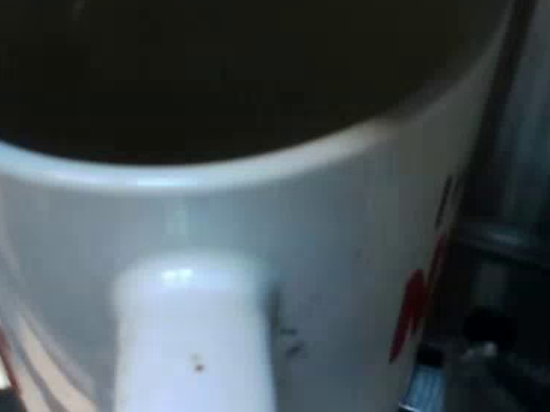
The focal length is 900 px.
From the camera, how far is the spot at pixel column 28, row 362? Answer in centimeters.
12.9

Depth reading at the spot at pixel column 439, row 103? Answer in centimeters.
11.0

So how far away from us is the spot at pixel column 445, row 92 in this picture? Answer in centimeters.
11.1

